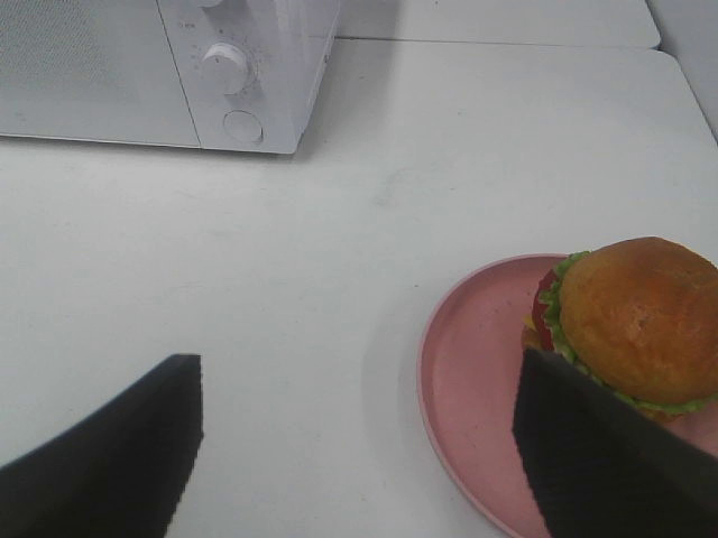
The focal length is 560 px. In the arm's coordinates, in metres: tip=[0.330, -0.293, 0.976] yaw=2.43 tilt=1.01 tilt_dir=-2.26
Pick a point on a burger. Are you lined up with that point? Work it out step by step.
Burger: at (632, 318)
Spot straight below the gripper: below the picture
Offset right in the picture ≈ 0.150 m
Offset up in the picture ≈ 0.107 m
Picture right, in the arm's axes = (cos(yaw), sin(yaw)) = (cos(2.43), sin(2.43)) = (-0.757, 0.653)
Picture up, in the arm's axes = (-sin(yaw), cos(yaw)) = (-0.653, -0.757)
Move = offset right · picture right + offset up · picture up = 0.150 · (-0.757, 0.653) + 0.107 · (-0.653, -0.757) = (-0.183, 0.017) m
Target = tip + move = (0.330, -0.293) + (-0.183, 0.017) = (0.147, -0.276) m
Distance to move = √((-0.183)² + 0.017²) = 0.184 m
Lined up (within 0.02 m)? 0.184 ≥ 0.02, so no
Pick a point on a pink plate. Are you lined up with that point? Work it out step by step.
Pink plate: at (478, 369)
Spot straight below the gripper: below the picture
Offset right in the picture ≈ 0.084 m
Offset up in the picture ≈ 0.121 m
Picture right, in the arm's axes = (cos(yaw), sin(yaw)) = (cos(2.43), sin(2.43)) = (-0.757, 0.653)
Picture up, in the arm's axes = (-sin(yaw), cos(yaw)) = (-0.653, -0.757)
Move = offset right · picture right + offset up · picture up = 0.084 · (-0.757, 0.653) + 0.121 · (-0.653, -0.757) = (-0.143, -0.037) m
Target = tip + move = (0.330, -0.293) + (-0.143, -0.037) = (0.187, -0.330) m
Distance to move = √((-0.143)² + (-0.037)²) = 0.148 m
Lined up (within 0.02 m)? 0.148 ≥ 0.02, so no
